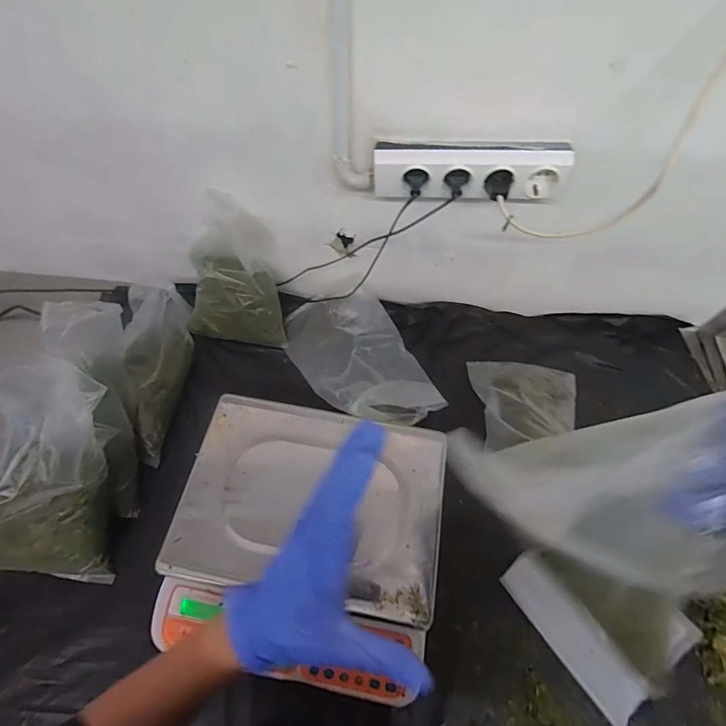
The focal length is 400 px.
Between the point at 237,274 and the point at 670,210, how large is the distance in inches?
27.46

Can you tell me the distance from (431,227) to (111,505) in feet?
1.997

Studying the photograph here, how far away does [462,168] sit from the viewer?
0.498 meters

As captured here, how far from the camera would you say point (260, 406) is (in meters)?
0.562

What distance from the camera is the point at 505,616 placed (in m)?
0.539

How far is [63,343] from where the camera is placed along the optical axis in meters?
0.474

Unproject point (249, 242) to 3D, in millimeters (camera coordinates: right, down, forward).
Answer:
(-182, -193, 639)

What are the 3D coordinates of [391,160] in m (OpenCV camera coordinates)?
(0.036, -0.252, 0.495)

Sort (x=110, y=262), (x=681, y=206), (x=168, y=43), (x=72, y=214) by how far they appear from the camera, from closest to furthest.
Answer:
(x=168, y=43) → (x=681, y=206) → (x=72, y=214) → (x=110, y=262)

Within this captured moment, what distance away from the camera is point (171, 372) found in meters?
0.650

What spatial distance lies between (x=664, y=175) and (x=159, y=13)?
54.0 cm

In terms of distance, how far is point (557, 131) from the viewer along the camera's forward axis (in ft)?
1.566

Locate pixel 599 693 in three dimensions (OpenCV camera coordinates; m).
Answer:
(0.297, 0.415, 0.500)

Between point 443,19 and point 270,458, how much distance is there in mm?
536

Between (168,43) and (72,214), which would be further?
(72,214)

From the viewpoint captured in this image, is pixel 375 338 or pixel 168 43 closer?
pixel 168 43

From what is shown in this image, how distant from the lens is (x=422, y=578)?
1.527 feet

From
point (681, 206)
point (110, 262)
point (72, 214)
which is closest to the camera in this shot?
point (681, 206)

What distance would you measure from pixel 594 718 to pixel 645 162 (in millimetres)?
687

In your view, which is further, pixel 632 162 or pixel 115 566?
pixel 115 566

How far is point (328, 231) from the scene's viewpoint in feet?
2.124

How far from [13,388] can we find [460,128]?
0.620m

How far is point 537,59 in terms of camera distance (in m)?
0.430
